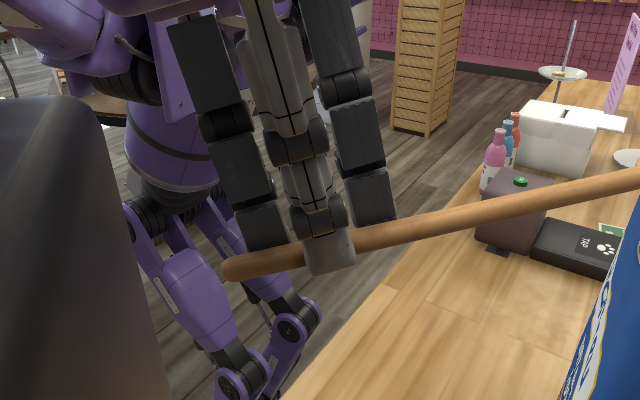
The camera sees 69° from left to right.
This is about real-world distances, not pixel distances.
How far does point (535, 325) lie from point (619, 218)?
40.7 cm

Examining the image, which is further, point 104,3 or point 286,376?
point 286,376

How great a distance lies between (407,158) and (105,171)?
305.7 cm

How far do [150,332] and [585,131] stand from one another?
3.618 feet

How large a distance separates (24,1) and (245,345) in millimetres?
1477

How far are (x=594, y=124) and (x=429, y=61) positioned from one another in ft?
7.271

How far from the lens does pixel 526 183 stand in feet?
2.695

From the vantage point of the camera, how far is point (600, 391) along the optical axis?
25.7cm

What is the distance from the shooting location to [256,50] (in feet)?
0.452

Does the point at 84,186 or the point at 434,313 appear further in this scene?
the point at 434,313

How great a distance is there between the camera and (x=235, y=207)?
0.216 metres

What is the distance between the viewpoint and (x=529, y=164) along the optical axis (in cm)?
111.4

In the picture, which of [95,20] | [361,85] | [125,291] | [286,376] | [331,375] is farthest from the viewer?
[286,376]

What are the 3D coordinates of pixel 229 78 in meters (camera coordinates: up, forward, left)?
(0.050, 0.191, 0.037)

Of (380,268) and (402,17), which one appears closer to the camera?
(380,268)

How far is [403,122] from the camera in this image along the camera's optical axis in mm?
3410

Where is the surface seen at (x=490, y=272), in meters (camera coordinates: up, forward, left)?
(-0.124, 0.792, -0.291)

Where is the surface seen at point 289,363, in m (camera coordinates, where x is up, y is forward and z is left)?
(-0.431, 1.222, 0.080)

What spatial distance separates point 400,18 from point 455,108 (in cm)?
111.9

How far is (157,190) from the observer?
968 mm

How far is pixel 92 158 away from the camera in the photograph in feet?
0.292

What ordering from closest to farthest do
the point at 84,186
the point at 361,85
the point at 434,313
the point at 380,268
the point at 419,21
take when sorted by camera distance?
the point at 84,186, the point at 361,85, the point at 434,313, the point at 380,268, the point at 419,21

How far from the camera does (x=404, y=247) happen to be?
2227 millimetres
